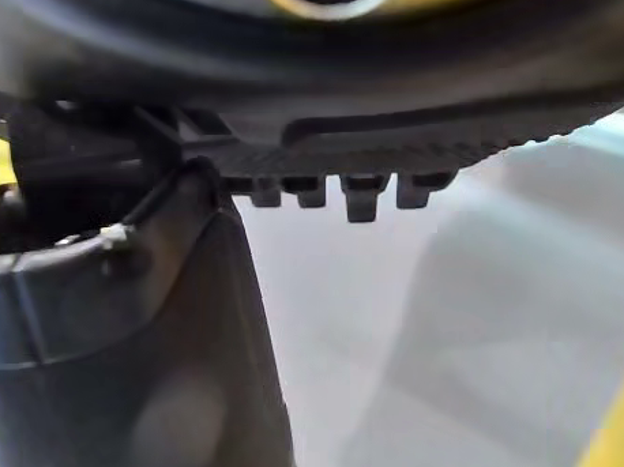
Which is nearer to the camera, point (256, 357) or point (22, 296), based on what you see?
point (22, 296)

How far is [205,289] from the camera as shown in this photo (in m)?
0.06

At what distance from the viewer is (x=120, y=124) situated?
2.63 inches

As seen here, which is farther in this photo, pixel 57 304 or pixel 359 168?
pixel 359 168

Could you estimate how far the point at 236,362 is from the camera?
0.227 ft

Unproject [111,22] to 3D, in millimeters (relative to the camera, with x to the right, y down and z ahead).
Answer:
(-28, -29, 56)

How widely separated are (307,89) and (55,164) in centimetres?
4.2

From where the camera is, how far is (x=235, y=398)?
68 millimetres

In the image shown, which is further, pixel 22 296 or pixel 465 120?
pixel 465 120

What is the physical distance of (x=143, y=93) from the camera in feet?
0.21

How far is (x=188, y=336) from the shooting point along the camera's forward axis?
0.197 ft

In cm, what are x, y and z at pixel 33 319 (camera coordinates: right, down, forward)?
(-3.4, 1.1, 4.9)

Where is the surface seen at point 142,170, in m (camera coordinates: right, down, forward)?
(-0.028, -0.010, 0.067)

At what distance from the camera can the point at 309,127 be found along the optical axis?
0.07 meters

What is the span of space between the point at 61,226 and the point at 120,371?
0.03 metres

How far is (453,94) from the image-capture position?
6.7 centimetres

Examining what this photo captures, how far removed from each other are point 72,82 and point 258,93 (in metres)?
0.03

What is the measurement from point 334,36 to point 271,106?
0.046ft

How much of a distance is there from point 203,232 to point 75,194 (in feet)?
0.07

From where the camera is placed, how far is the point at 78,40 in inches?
2.24

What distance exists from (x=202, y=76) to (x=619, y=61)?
64 mm
